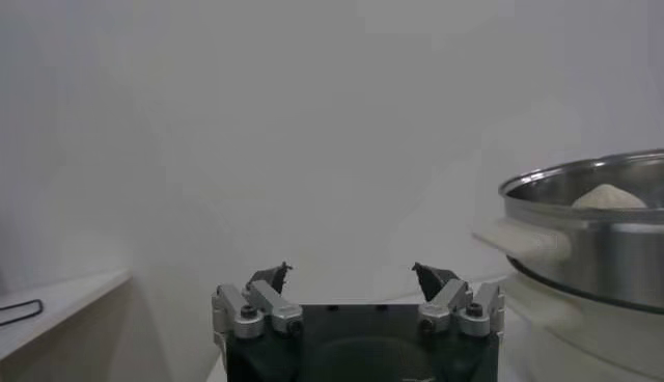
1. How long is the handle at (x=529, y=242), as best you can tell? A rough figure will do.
0.09 m
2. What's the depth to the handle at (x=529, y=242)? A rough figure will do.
0.28 m
